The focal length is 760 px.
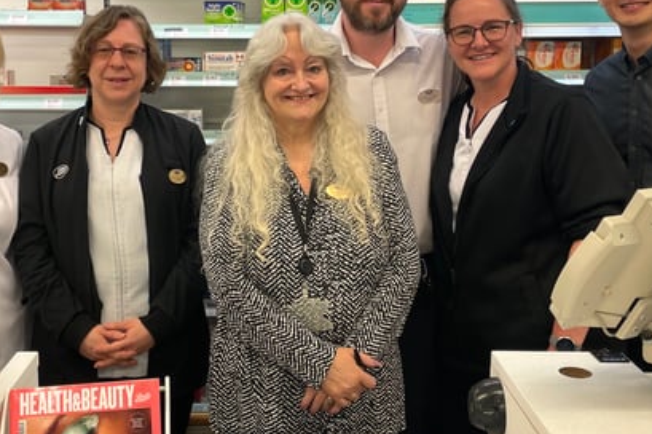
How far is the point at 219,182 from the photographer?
2029mm

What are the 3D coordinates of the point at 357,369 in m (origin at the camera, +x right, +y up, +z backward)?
(0.08, -0.38, -1.93)

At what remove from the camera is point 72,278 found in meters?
2.17

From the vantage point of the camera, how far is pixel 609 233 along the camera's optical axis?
1.31 metres

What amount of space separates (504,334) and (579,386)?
77 centimetres

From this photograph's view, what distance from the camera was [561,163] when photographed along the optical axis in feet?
7.13

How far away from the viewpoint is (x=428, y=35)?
2535 mm

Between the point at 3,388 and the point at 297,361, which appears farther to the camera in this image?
the point at 297,361

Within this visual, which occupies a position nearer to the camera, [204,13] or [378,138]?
[378,138]

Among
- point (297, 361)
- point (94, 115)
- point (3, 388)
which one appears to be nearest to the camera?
point (3, 388)

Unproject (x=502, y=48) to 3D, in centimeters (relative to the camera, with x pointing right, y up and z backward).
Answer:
(51, 48, -219)

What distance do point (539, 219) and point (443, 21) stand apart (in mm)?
661

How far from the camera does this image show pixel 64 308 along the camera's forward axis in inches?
83.6

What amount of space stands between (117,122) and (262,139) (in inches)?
21.1

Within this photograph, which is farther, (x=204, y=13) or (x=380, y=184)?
(x=204, y=13)

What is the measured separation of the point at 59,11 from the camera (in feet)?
10.4

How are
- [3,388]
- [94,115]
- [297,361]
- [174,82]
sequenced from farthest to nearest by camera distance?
[174,82] → [94,115] → [297,361] → [3,388]

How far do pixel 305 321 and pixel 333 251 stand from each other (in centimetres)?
19

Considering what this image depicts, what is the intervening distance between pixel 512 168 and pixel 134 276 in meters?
1.13

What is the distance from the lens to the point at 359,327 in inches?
78.5

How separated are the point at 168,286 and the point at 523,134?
1.11m

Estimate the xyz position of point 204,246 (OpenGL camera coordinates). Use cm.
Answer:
(-32, -8, -201)

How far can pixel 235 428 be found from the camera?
2038mm
